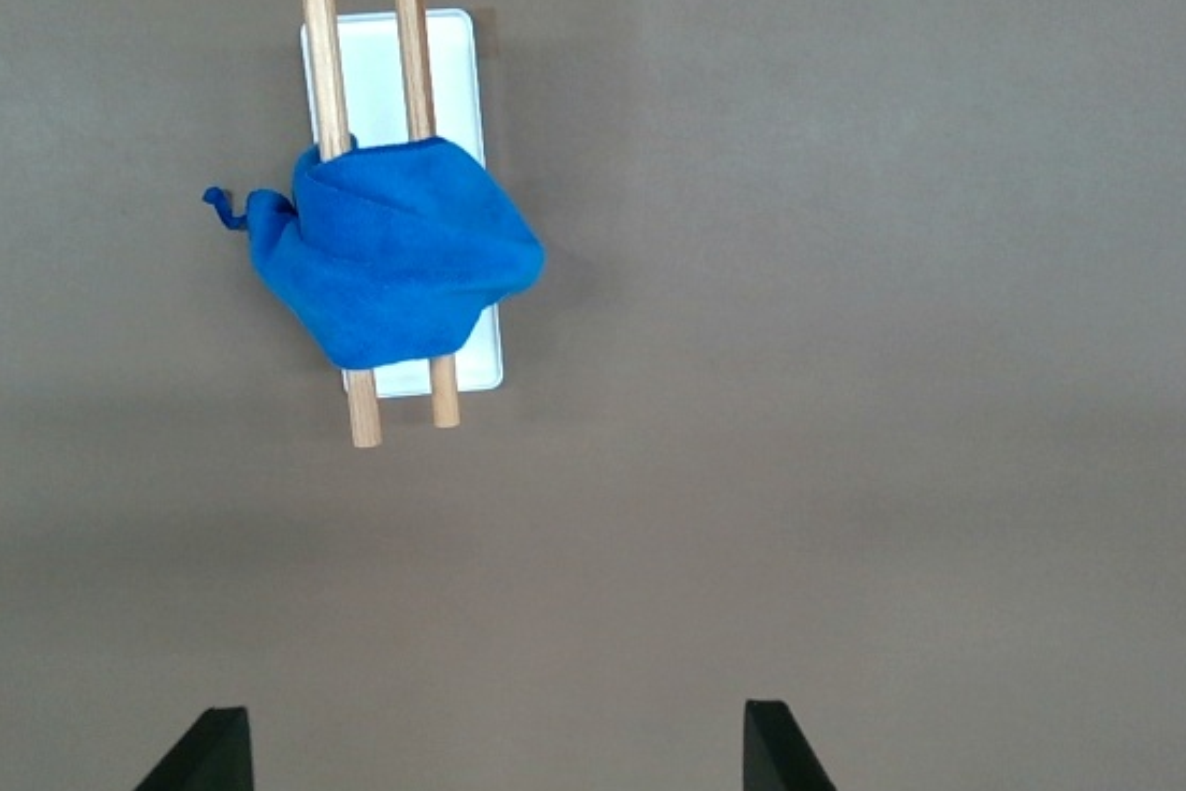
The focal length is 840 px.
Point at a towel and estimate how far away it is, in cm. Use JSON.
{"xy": [398, 243], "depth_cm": 41.1}
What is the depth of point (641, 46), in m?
0.527
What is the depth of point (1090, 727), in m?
0.651
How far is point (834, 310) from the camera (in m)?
0.570
